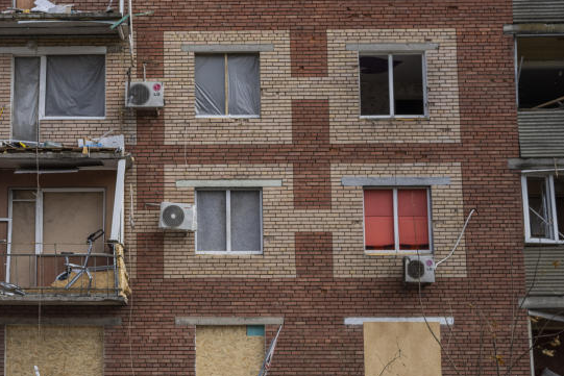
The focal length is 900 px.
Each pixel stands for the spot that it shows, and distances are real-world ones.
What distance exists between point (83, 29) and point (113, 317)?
607 centimetres

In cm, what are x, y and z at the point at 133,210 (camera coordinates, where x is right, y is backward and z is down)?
(-308, -1845, 47)

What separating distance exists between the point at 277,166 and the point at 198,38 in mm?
3245

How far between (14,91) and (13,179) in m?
1.96

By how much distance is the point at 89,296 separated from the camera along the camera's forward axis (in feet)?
56.1

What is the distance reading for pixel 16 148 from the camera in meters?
17.9

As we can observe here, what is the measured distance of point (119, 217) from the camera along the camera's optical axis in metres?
17.8

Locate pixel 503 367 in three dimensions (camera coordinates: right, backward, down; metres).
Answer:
(4.36, -18.07, 3.56)

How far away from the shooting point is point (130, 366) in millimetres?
17735

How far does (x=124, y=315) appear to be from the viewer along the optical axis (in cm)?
1797

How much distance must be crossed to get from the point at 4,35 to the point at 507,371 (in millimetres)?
12210

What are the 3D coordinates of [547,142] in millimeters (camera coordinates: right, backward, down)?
(5509, -19378, -936)

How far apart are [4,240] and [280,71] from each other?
22.4ft

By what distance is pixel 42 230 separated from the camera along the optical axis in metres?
18.6

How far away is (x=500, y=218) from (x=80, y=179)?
28.8ft

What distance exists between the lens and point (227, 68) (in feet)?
63.5

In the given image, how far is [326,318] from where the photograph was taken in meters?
18.2

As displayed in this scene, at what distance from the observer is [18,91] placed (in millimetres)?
19089
